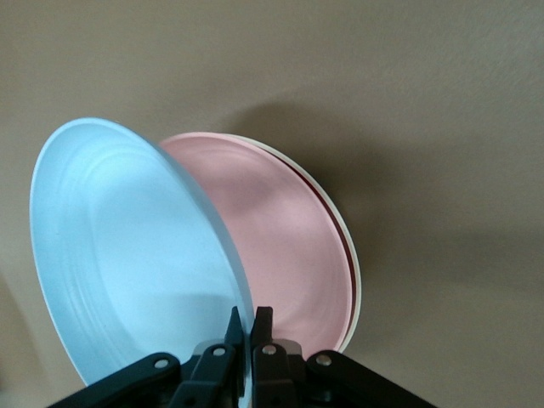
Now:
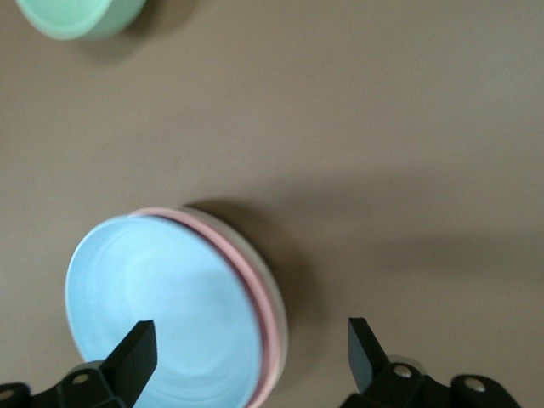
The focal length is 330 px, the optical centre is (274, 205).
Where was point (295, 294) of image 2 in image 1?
[368, 240]
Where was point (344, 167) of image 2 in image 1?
[445, 62]
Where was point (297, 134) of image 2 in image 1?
[376, 25]
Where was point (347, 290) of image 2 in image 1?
[440, 232]
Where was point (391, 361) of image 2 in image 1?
on the gripper
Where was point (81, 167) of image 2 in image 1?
[102, 102]
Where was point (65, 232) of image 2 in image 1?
hidden
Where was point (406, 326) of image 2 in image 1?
[525, 277]
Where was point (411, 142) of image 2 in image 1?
out of view
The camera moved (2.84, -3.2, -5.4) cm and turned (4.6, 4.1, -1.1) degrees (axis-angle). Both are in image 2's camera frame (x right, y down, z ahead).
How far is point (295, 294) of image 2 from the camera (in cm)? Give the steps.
Same point in image 1: (368, 240)
Lens distortion: small
Without the rotation = (368, 240) rotated by (-4.6, -4.1, 1.1) degrees = (343, 268)
Parallax in x = 343 - 295 = 48 px
Pixels from centre = 343 - 274 = 69 px
Depth = (focal length · move right - pixels from centre · move ahead) / parallax = (330 · 2.84 - 69 · (-5.4)) / 48 = (937.2 - (-372.6)) / 48 = 1309.8 / 48 = 27.3 cm
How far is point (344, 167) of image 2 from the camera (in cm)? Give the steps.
Same point in image 1: (445, 62)
Lens distortion: small
Without the rotation = (445, 62) rotated by (-4.6, -4.1, 1.1) degrees = (414, 99)
Parallax in x = 414 - 344 = 70 px
Pixels from centre = 414 - 274 = 140 px
Depth = (focal length · move right - pixels from centre · move ahead) / parallax = (330 · 2.84 - 140 · (-5.4)) / 70 = (937.2 - (-756)) / 70 = 1693.2 / 70 = 24.2 cm
